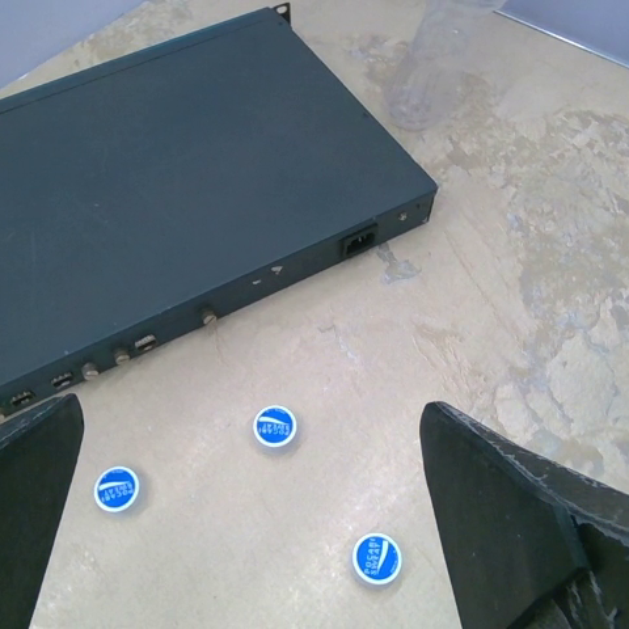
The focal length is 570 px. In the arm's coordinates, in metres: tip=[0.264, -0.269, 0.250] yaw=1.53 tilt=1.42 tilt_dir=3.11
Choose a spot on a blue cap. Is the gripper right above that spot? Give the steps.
Blue cap: at (117, 484)
Where the gripper would land: (288, 567)
Offset right in the picture ≈ -0.109 m
Offset up in the picture ≈ 0.048 m
Picture right, in the arm's axes = (cos(yaw), sin(yaw)) = (cos(1.53), sin(1.53)) = (0.041, 0.999)
Picture up, in the arm's axes = (-sin(yaw), cos(yaw)) = (-0.999, 0.041)
Move = offset right × picture right + offset up × picture up = -0.109 × (0.041, 0.999) + 0.048 × (-0.999, 0.041) = (-0.052, -0.107) m
Target = tip + move = (0.264, -0.269) + (-0.052, -0.107) = (0.212, -0.376) m
Length of the move = √((-0.052)² + (-0.107)²) = 0.119 m
Lined up (within 0.02 m)? 0.119 ≥ 0.02, so no
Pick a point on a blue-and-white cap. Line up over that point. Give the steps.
Blue-and-white cap: at (275, 419)
Where the gripper would land: (288, 567)
Offset right in the picture ≈ -0.008 m
Offset up in the picture ≈ 0.090 m
Picture right, in the arm's axes = (cos(yaw), sin(yaw)) = (cos(1.53), sin(1.53)) = (0.041, 0.999)
Picture up, in the arm's axes = (-sin(yaw), cos(yaw)) = (-0.999, 0.041)
Move = offset right × picture right + offset up × picture up = -0.008 × (0.041, 0.999) + 0.090 × (-0.999, 0.041) = (-0.090, -0.004) m
Target = tip + move = (0.264, -0.269) + (-0.090, -0.004) = (0.174, -0.273) m
Length of the move = √((-0.090)² + (-0.004)²) = 0.090 m
Lined up to begin with (within 0.02 m)? 0.090 ≥ 0.02, so no
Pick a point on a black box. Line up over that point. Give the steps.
Black box: at (95, 212)
Where the gripper would land: (288, 567)
Offset right in the picture ≈ -0.147 m
Offset up in the picture ≈ 0.249 m
Picture right, in the arm's axes = (cos(yaw), sin(yaw)) = (cos(1.53), sin(1.53)) = (0.041, 0.999)
Picture up, in the arm's axes = (-sin(yaw), cos(yaw)) = (-0.999, 0.041)
Move = offset right × picture right + offset up × picture up = -0.147 × (0.041, 0.999) + 0.249 × (-0.999, 0.041) = (-0.255, -0.137) m
Target = tip + move = (0.264, -0.269) + (-0.255, -0.137) = (0.009, -0.406) m
Length of the move = √((-0.255)² + (-0.137)²) = 0.289 m
Lined up to begin with (within 0.02 m)? 0.289 ≥ 0.02, so no
